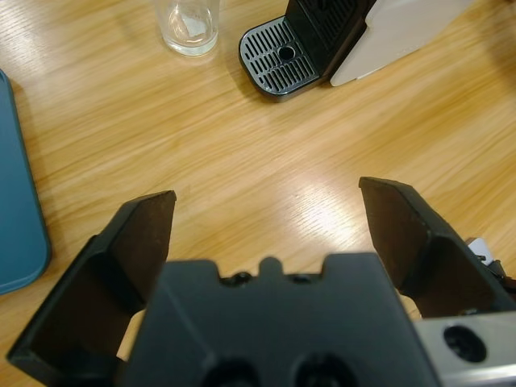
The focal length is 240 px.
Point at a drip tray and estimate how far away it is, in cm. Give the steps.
Pixel: (275, 60)
Edge pixels: (255, 27), (295, 91)
Apparent size = √((295 - 255)² + (91 - 27)²) = 75 px
True size ≈ 8.4 cm
Depth = focal length × true size / apparent size = 240 × 8.4 / 75 = 26.9 cm
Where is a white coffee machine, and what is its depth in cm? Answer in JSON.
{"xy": [337, 40], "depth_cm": 23.3}
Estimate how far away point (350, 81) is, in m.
0.317
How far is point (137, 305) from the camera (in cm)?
8.8
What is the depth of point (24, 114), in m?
0.244
